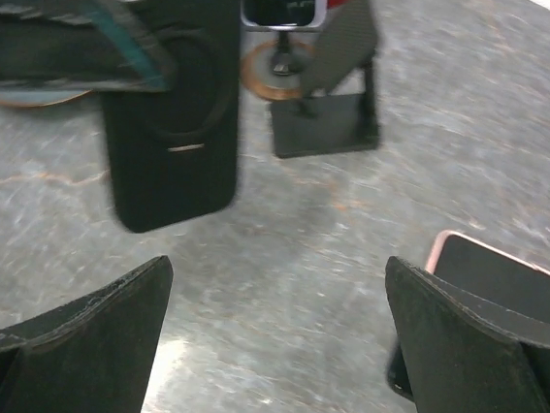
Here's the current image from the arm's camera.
The surface at [507, 27] has a depth from the camera of 47 centimeters.
Looking at the surface at [386, 199] and the surface at [138, 96], the camera sits closer to the surface at [138, 96].
Looking through the camera, the surface at [157, 355] is about 31 centimeters away.
Depth-wise, of the surface at [211, 131] and the surface at [10, 298], the nearer is the surface at [211, 131].
The depth of the surface at [121, 128] is 17 centimeters.
Measured in 3D, the distance from the surface at [386, 199] to the surface at [157, 355] is 25 centimeters.
The surface at [10, 298] and the surface at [211, 131] sit about 27 centimeters from each other.
